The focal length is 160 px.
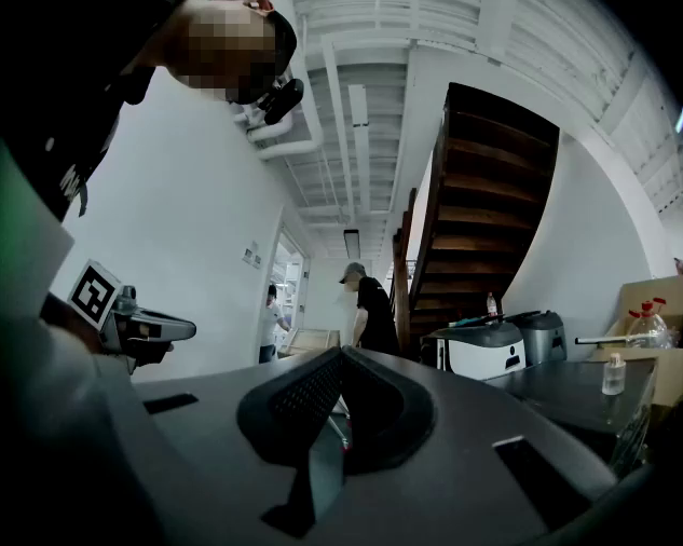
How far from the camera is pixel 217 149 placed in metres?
0.659

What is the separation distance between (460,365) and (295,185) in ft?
6.963

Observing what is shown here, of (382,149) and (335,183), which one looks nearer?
(382,149)

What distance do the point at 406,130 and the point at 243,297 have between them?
162.5cm

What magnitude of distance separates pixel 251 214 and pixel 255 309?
691 millimetres

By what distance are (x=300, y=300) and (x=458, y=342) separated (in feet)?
5.876

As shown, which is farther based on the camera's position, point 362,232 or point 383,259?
point 383,259

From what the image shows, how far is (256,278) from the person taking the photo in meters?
1.135

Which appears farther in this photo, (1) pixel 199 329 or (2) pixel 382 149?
(2) pixel 382 149

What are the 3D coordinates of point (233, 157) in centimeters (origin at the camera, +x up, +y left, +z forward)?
(73.1, 68.9, 79.2)

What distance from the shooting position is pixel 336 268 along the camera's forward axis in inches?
85.59

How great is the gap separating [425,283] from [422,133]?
4.619 feet

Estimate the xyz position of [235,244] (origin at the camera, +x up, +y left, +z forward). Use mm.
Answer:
(177, 665, 918)

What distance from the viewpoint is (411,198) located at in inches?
57.86

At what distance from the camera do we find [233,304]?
902 millimetres

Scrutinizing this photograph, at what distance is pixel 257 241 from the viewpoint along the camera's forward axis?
1.135 m

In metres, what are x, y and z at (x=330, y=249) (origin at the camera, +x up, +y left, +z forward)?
(0.474, 0.220, 3.294)

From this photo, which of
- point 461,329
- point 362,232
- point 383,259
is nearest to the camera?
point 461,329

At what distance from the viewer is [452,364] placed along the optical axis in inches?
30.55

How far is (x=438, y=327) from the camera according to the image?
1.984 meters

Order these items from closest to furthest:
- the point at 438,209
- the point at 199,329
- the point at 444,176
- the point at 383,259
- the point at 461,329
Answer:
the point at 199,329 < the point at 461,329 < the point at 444,176 < the point at 438,209 < the point at 383,259

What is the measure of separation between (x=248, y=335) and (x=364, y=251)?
2.673 metres

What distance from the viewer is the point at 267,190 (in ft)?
3.928
